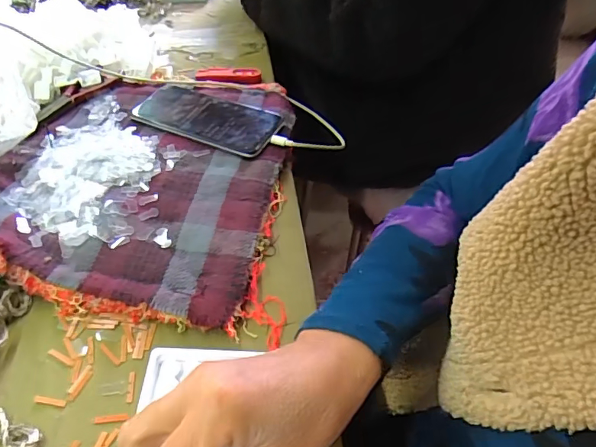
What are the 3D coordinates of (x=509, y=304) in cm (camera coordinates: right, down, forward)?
(10.6, 4.2, 25.5)

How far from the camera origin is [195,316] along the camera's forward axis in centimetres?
33.7

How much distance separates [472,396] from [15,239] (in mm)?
347

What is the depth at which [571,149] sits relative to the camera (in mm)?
223

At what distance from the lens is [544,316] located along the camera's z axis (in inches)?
9.70

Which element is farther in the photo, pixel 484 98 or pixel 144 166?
pixel 484 98

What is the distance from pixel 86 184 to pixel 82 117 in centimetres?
13.3

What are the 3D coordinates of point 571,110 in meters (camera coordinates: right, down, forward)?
(0.147, -0.063, 0.276)

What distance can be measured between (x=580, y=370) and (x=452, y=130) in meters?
0.593

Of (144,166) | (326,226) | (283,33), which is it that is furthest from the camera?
(326,226)

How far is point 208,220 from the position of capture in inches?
15.95

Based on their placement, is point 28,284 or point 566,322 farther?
point 28,284

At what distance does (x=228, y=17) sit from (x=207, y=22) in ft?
0.117

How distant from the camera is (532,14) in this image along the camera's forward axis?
0.672 metres

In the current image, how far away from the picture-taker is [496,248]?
25.6cm

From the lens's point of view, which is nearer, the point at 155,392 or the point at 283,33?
the point at 155,392

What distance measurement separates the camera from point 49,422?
291 mm

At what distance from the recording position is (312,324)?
292 mm

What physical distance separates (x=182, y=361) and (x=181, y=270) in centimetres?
7.6

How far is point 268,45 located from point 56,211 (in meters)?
0.430

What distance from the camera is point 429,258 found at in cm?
33.6

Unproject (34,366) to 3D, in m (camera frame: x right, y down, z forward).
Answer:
(-0.192, 0.104, 0.318)

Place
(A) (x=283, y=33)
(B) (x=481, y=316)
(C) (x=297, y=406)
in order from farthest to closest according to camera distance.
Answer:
1. (A) (x=283, y=33)
2. (B) (x=481, y=316)
3. (C) (x=297, y=406)
